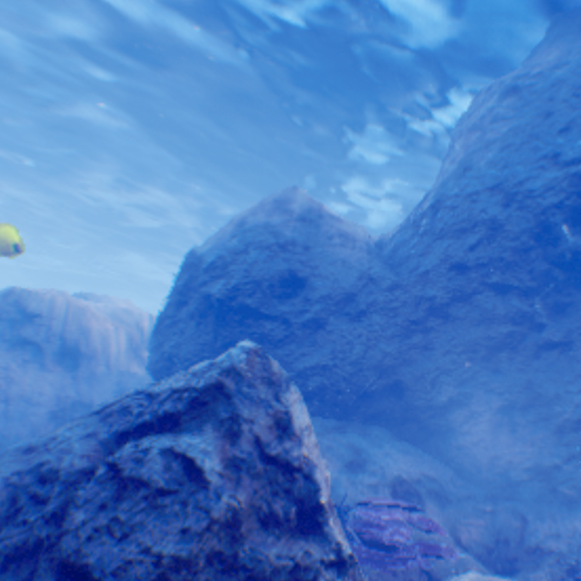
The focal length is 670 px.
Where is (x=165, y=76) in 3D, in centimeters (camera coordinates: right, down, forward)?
(-295, -528, 1807)

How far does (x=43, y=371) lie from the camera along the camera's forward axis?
1319 centimetres

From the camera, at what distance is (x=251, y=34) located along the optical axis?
1526 centimetres

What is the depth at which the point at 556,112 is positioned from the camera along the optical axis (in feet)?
33.4

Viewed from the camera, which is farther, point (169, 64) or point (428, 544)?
point (169, 64)

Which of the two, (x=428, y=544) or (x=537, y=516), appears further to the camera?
(x=537, y=516)

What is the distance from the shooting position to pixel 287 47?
1538 cm

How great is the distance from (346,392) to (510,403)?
2525 mm

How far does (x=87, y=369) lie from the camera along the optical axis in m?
13.7

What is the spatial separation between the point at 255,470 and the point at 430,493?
4870 millimetres

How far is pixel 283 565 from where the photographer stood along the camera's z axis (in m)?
5.00

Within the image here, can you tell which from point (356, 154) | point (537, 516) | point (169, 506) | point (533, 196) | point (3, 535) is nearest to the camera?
point (169, 506)

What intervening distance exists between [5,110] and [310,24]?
12.1 m

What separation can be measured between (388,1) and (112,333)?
8477 millimetres

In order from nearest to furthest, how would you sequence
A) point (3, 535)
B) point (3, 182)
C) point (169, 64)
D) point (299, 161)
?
point (3, 535)
point (169, 64)
point (299, 161)
point (3, 182)

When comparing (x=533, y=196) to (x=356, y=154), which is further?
(x=356, y=154)

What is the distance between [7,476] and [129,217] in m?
26.8

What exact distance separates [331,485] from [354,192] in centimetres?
1516

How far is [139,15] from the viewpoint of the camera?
1565 cm

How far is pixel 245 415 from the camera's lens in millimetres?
5606

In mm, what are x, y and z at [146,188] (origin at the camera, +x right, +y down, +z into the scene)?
(-5176, -3755, 27112)

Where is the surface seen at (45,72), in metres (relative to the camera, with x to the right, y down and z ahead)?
(-6.18, -5.61, 19.44)

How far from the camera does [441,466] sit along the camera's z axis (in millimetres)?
9891
